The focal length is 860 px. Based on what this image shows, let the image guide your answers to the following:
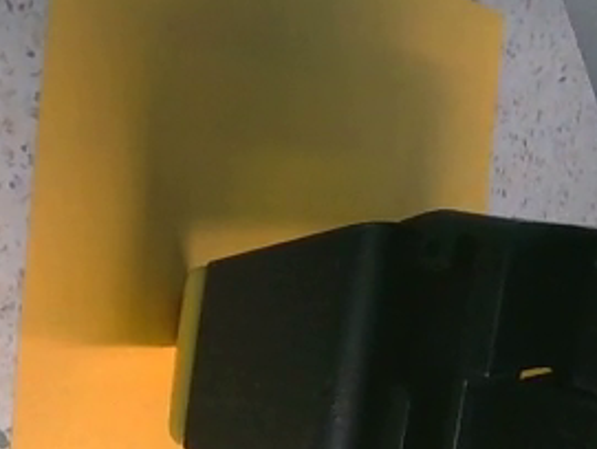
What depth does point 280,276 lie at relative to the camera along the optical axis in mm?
152

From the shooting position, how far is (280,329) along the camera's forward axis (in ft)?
0.50

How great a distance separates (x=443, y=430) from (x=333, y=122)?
0.12 m

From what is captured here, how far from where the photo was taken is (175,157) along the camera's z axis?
0.19 meters

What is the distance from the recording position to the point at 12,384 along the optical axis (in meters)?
0.16

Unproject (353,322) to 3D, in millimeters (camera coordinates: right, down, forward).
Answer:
(8, 16, 142)

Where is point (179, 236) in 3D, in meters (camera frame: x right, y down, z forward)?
(-0.028, 0.003, 0.196)

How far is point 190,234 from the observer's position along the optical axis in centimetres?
19.9

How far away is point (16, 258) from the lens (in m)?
0.16

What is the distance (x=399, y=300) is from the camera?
146 mm

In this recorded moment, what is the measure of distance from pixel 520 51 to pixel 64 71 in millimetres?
214

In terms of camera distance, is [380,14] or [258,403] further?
[380,14]

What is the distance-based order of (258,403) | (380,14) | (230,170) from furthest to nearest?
(380,14) → (230,170) → (258,403)

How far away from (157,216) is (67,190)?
0.03m

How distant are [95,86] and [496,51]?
0.19m

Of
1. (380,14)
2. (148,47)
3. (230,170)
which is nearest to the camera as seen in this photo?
(148,47)

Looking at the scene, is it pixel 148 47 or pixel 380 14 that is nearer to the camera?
pixel 148 47

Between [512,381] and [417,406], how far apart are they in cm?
1.5

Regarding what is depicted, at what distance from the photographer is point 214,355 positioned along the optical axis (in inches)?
6.37

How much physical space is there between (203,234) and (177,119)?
1.11 inches

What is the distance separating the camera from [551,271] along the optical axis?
0.473 ft

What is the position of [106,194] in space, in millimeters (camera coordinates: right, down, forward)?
(-40, -6, 177)
